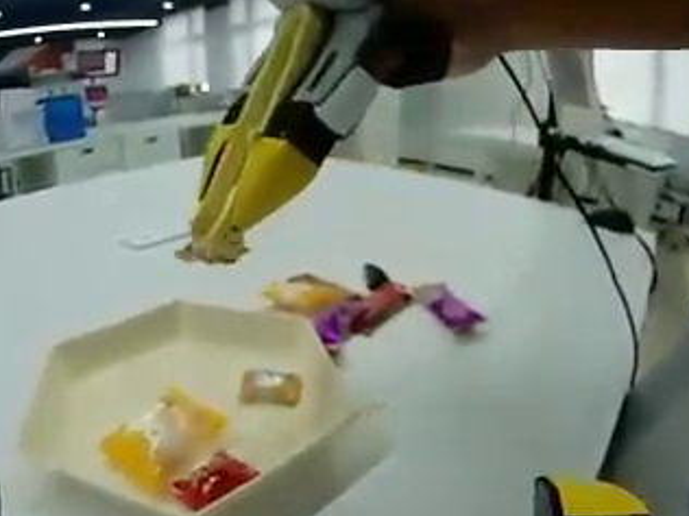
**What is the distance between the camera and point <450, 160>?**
approximately 197.6 inches

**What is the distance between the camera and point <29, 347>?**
approximately 13.4 inches

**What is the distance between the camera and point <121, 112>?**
approximately 142.8 inches

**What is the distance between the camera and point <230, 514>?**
approximately 8.3 inches

